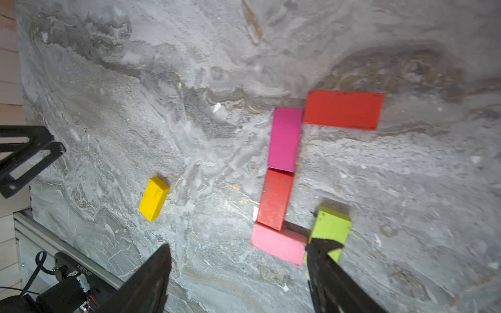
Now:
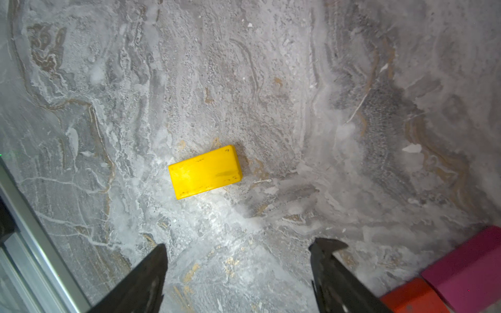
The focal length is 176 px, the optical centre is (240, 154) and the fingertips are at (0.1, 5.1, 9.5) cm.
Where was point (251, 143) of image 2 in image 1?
[162, 168]
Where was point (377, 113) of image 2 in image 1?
[192, 107]
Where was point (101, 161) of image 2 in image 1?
[123, 230]
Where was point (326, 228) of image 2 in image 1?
[216, 179]
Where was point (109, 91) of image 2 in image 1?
[107, 195]
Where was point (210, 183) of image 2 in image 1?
[157, 202]
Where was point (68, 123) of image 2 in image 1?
[103, 223]
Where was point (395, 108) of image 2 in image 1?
[197, 97]
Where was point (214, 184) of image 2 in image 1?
[156, 201]
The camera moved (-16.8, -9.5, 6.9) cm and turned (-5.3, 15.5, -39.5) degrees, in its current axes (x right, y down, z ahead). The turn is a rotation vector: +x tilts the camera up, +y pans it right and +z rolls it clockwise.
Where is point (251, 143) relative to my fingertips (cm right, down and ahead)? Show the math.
Same point in image 1: (162, 168)
Lens distortion: small
Without the rotation = (162, 168) rotated by (5.3, -15.5, 39.5) degrees = (115, 73)
Shift in x = 115 - 251 = -136 px
Pixels from centre = 115 - 240 = -125 px
Depth = (focal length · move right - pixels from centre · move ahead) / shift = (176 · (-16.8) - (-125) · 6.9) / (-136) = (-2956.8 - (-862.5)) / (-136) = -2094.3 / (-136) = 15.4 cm
Right of the camera = (x - centre x) · depth / focal length = (251 - 240) · 15.4 / 176 = 1.0 cm
Down from the camera = (y - centre y) · depth / focal length = (143 - 154) · 15.4 / 176 = -1.0 cm
Offset = (right, down, depth) - fingertips = (1.0, -1.0, 15.4) - (0.1, 5.1, 9.5) = (0.9, -6.1, 5.9) cm
Between the fingers? no
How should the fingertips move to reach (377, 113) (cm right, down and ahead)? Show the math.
Same point in image 1: (192, 107)
Lens distortion: small
Without the rotation = (192, 107) rotated by (5.3, -15.5, 39.5) degrees = (191, 46)
Shift in x = 191 - 377 = -186 px
Pixels from centre = 191 - 240 = -49 px
Depth = (focal length · move right - pixels from centre · move ahead) / shift = (176 · (-16.8) - (-49) · 6.9) / (-186) = (-2956.8 - (-338.1)) / (-186) = -2618.7 / (-186) = 14.1 cm
Right of the camera ≈ 11.1 cm
Down from the camera ≈ -3.1 cm
Offset = (right, down, depth) - fingertips = (11.1, -3.1, 14.1) - (0.1, 5.1, 9.5) = (11.0, -8.2, 4.6) cm
Between the fingers? no
